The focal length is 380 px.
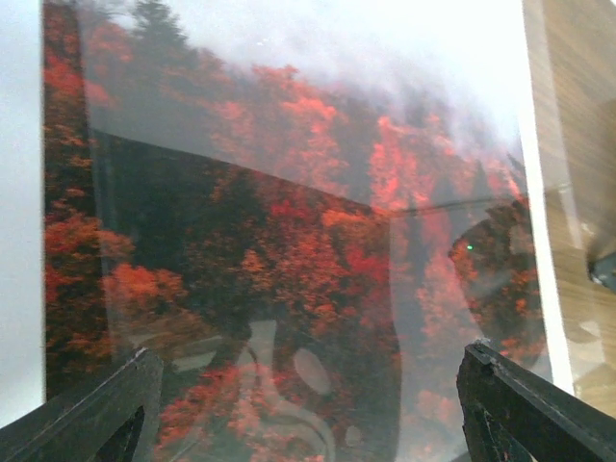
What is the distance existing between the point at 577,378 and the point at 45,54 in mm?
345

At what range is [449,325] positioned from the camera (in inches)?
7.53

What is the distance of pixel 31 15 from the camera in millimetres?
108

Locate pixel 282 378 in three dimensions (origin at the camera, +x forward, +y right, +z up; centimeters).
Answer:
(13.8, -0.9, -5.3)

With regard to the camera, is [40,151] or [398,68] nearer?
[40,151]

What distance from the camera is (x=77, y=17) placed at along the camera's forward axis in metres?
0.114

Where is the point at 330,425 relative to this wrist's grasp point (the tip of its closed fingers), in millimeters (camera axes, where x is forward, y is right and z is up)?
(52, 9, -41)

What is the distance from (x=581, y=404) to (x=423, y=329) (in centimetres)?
12.1

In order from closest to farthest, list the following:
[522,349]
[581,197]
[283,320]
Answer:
[283,320]
[522,349]
[581,197]

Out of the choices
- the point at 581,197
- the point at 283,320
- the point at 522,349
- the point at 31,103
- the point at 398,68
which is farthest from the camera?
the point at 581,197

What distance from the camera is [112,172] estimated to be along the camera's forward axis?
115 mm

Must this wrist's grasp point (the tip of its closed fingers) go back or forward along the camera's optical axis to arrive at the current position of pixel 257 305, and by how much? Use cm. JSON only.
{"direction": "forward", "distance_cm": 4.1}

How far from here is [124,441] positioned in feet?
0.266

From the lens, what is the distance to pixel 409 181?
18.7 cm

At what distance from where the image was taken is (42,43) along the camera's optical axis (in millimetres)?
109

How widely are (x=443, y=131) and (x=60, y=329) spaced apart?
195 mm

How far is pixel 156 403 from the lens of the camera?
9.4 centimetres

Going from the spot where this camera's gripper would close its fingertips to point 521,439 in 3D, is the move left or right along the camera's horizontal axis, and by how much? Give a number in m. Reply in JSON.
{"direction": "right", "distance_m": 0.038}

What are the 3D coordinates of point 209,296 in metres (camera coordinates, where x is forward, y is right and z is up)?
(0.127, -0.033, -0.021)

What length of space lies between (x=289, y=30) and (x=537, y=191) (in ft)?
0.660

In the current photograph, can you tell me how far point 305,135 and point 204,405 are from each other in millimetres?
108

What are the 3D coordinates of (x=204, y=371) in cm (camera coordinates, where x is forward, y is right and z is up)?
(12.3, -3.4, -4.5)

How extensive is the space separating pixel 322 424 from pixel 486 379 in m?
0.084

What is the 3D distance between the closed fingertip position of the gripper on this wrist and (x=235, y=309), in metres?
0.045

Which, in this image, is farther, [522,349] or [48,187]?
[522,349]

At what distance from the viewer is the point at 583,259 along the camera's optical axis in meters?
0.290

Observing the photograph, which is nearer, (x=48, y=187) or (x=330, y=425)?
(x=48, y=187)
